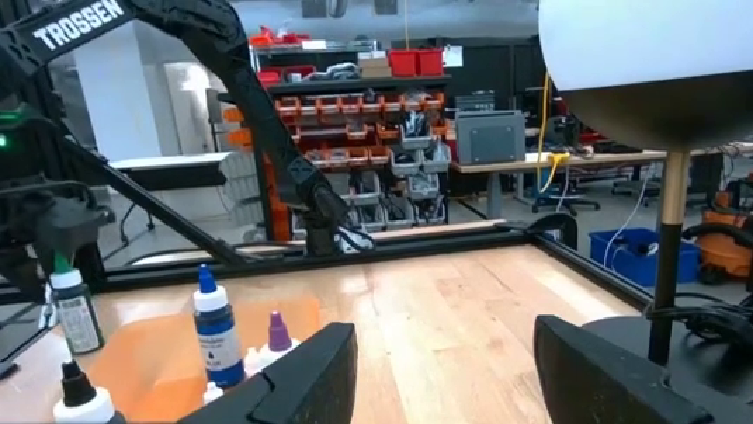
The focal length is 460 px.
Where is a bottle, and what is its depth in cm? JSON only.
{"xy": [75, 310], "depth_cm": 52.3}
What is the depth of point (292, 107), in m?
2.15
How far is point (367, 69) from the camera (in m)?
2.22
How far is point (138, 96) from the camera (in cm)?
417.7
